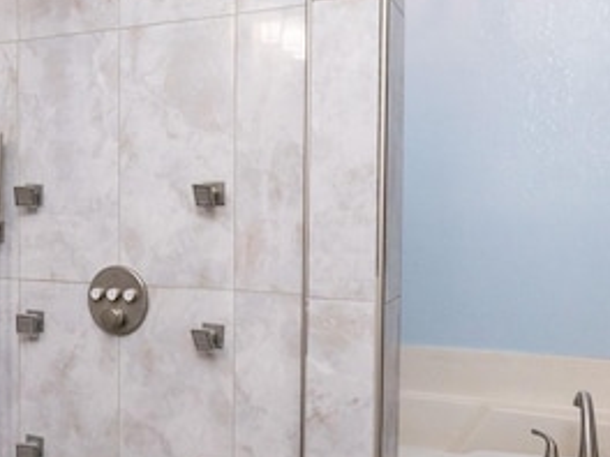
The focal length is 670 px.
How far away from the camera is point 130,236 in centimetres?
162

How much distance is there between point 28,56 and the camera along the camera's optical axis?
1.69 metres

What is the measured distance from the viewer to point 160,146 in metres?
1.59

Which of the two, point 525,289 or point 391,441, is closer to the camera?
point 391,441

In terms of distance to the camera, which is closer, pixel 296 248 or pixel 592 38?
pixel 296 248

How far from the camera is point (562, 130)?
2.97 meters

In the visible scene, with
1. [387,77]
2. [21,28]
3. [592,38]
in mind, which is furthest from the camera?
[592,38]

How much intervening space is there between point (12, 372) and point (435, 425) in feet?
6.09

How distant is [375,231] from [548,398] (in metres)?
1.91

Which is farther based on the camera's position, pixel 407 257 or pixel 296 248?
pixel 407 257

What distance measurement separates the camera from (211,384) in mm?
1566

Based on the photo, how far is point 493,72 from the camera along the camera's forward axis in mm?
3032

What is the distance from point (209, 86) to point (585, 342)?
2.12 m

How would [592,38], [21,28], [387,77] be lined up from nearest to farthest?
[387,77]
[21,28]
[592,38]

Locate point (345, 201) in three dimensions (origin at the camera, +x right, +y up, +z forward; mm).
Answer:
(77, 56, 1433)

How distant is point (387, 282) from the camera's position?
4.73 ft

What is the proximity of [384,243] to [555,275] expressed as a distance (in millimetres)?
1789

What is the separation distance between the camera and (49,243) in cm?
168

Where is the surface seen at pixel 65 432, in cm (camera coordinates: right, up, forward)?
(-63, -54, 168)

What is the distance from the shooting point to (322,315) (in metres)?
1.45

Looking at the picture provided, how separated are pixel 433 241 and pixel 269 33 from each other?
5.88 ft

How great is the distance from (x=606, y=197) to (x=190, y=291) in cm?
204

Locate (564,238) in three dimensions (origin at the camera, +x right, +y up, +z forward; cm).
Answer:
(107, -5, 297)
